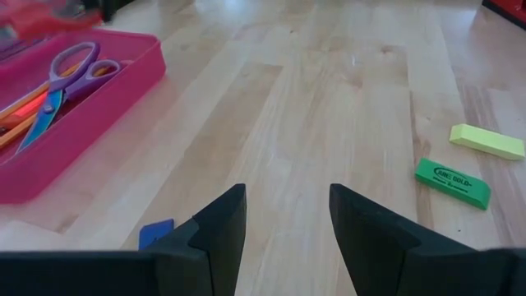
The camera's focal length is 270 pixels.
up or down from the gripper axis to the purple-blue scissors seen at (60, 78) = Up.
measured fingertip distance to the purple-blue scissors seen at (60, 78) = 31cm.
